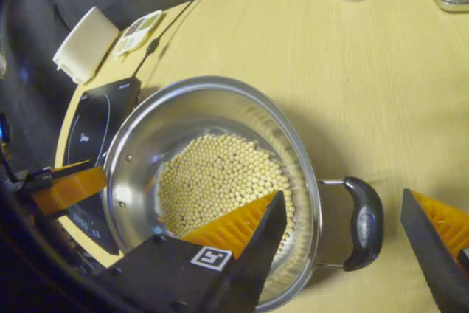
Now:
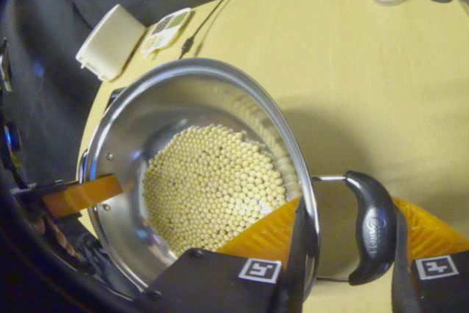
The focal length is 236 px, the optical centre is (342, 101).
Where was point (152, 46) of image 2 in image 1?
[122, 48]
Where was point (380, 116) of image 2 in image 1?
[342, 115]
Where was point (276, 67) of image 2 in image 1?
[236, 67]
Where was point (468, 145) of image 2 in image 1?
[443, 145]
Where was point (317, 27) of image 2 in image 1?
[281, 25]
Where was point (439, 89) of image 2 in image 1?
[409, 85]
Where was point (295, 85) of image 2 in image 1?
[254, 85]
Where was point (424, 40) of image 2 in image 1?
[392, 34]
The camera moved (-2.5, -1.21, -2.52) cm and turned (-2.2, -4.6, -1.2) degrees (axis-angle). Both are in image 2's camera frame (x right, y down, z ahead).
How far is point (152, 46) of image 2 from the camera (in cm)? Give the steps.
In image 1: (122, 48)
Lens distortion: too large to triangulate
Depth by eye ~ 44.9 cm
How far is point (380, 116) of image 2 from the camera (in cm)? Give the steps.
In image 1: (342, 115)
Lens distortion: small
Corrected for the turn = (342, 115) rotated by (2.2, 4.6, 1.2) degrees = (361, 106)
Disparity in x = 361 - 380 = -19 px
Pixels from centre = 361 - 342 = 19 px
Depth = (focal length * move right - pixels from centre * move ahead) / disparity = (236 * (-2.5) - 19 * (-2.52)) / (-19) = (-590 - (-47.88)) / (-19) = -542.12 / (-19) = 28.5 cm
